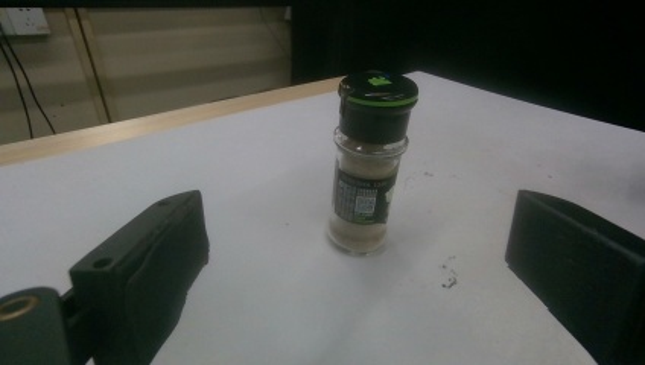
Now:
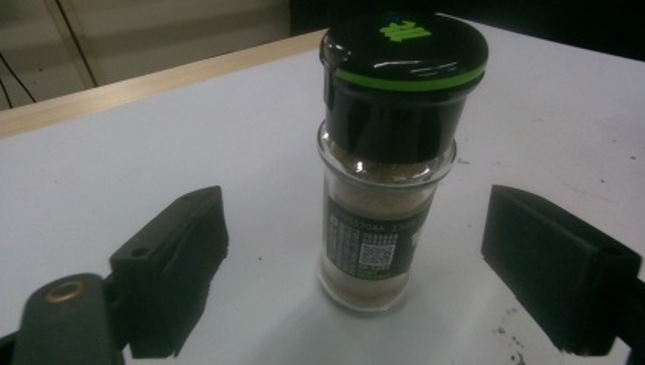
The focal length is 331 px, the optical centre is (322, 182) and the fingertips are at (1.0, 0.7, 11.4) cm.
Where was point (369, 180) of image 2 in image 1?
[362, 153]
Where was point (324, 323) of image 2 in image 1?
[331, 262]
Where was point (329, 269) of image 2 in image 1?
[335, 223]
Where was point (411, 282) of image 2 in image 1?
[387, 237]
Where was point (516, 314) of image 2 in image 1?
[454, 259]
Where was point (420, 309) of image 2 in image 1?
[393, 254]
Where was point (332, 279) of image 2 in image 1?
[337, 230]
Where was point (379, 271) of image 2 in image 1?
[366, 217]
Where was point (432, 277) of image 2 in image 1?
[402, 238]
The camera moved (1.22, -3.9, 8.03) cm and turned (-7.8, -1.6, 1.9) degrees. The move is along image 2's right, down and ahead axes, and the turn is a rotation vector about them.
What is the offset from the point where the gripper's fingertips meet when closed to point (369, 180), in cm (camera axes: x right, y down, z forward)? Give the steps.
Same point in image 1: (362, 153)
Lens distortion: small
Corrected for the turn = (362, 153) rotated by (7.8, 1.6, -1.9) degrees = (371, 105)
Parallax in y = 105 − 180 = -75 px
Pixels from centre = 105 − 182 = -77 px
Depth = (focal length × move down − pixels from centre × move ahead) ÷ parallax = (331 × (-3.9) − (-77) × 8.03) ÷ (-75) = (-1290.9 − (-618.31)) ÷ (-75) = -672.59 ÷ (-75) = 9.0 cm
Right of the camera = (x − centre x) × depth ÷ focal length = (369 − 322) × 9.0 ÷ 331 = 1.3 cm
Down from the camera = (y − centre y) × depth ÷ focal length = (180 − 182) × 9.0 ÷ 331 = -0.1 cm
Offset = (right, down, depth) − fingertips = (1.3, -0.1, 9.0) − (1.0, 0.7, 11.4) = (0.3, -0.8, -2.4) cm
Between the fingers? maybe
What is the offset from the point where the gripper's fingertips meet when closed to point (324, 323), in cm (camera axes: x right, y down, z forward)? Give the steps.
Same point in image 1: (331, 262)
Lens distortion: small
Corrected for the turn = (331, 262) rotated by (7.8, 1.6, -1.9) degrees = (342, 215)
Parallax in y = 215 − 323 = -108 px
Pixels from centre = 215 − 182 = 33 px
Depth = (focal length × move down − pixels from centre × move ahead) ÷ parallax = (331 × (-3.9) − 33 × 8.03) ÷ (-108) = (-1290.9 − 264.99) ÷ (-108) = -1555.89 ÷ (-108) = 14.4 cm
Right of the camera = (x − centre x) × depth ÷ focal length = (324 − 322) × 14.4 ÷ 331 = 0.1 cm
Down from the camera = (y − centre y) × depth ÷ focal length = (323 − 182) × 14.4 ÷ 331 = 6.1 cm
Offset = (right, down, depth) − fingertips = (0.1, 6.1, 14.4) − (1.0, 0.7, 11.4) = (-0.9, 5.4, 3.0) cm
Between the fingers? no
